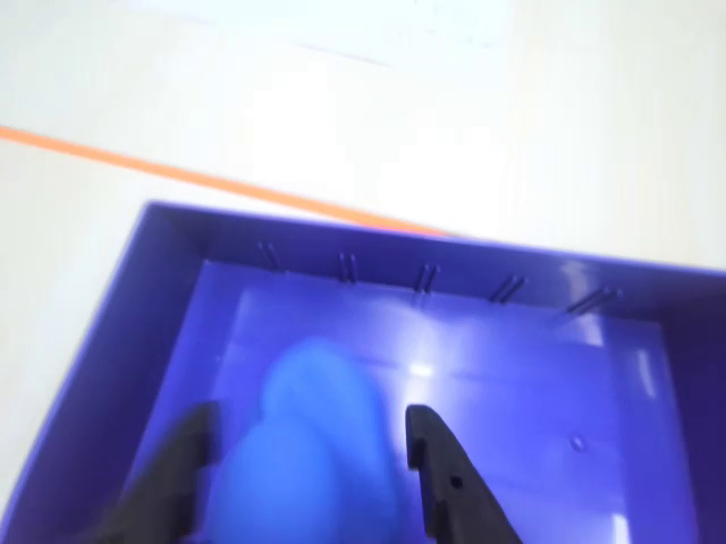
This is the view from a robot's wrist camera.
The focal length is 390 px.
estimated 3D distance, the blue box at [376, 268] to pixel [258, 173] = 0.106 meters
camera range to the blue box at [376, 268] = 0.194 meters
pixel [343, 34] range from camera = 0.307 meters
depth at pixel [207, 337] = 0.202 meters
depth at pixel [474, 263] = 0.174 meters
nearer item, pixel [315, 321] vs pixel [258, 173] = Pixel [315, 321]
est. distance pixel [315, 321] to pixel [327, 272] = 0.027 meters
pixel [327, 272] camera depth = 0.208 meters
